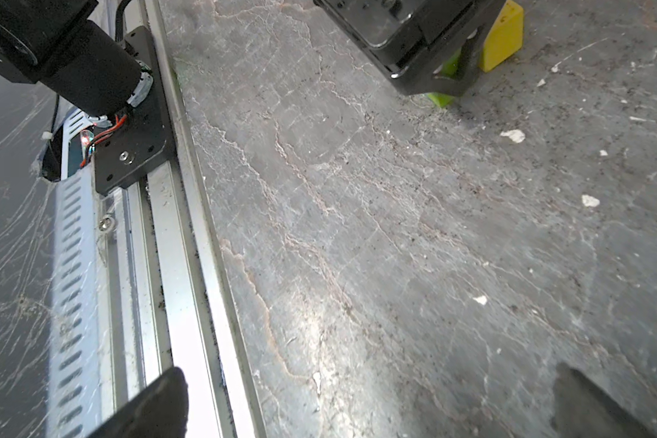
Where is the yellow brick relative to my fingertips, in my own frame in mm? Format: JSON Use signs: + is right and up and forward.
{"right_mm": 76, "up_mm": 55, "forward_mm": 175}
